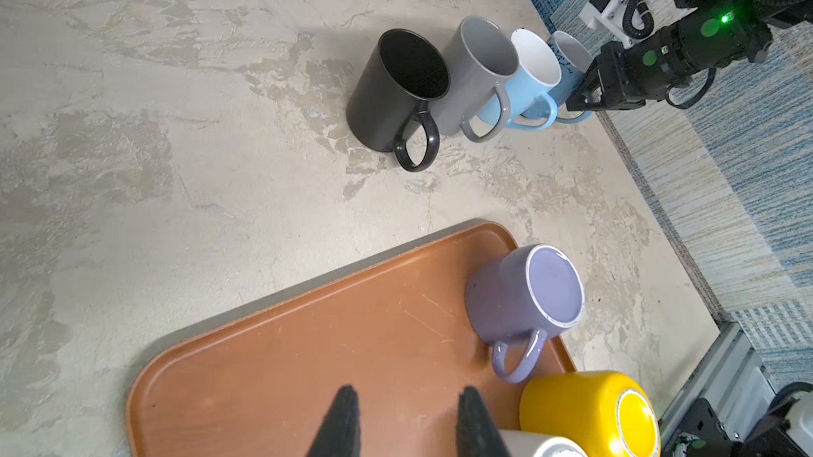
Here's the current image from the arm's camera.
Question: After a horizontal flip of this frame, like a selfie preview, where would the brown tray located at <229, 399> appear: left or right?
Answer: Right

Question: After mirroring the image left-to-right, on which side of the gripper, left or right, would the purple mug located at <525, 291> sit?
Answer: Left

